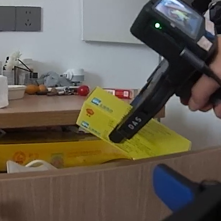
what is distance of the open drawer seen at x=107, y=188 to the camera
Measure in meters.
The range from the camera to the open drawer seen at x=107, y=188 is 0.260 meters.

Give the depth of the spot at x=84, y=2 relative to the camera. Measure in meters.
Along the camera's viewing axis, the spot at x=84, y=2 is 0.864 meters out.

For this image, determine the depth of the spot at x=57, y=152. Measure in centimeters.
From the viewpoint of this photo, the spot at x=57, y=152 is 46.0 centimeters away.

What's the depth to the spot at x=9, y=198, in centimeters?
The spot at x=9, y=198 has a depth from the camera of 21.9 centimeters.

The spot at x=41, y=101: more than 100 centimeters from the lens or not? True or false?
False

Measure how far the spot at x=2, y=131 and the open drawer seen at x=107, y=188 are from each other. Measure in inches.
Taking depth into account, the spot at x=2, y=131 and the open drawer seen at x=107, y=188 are 12.0 inches apart.

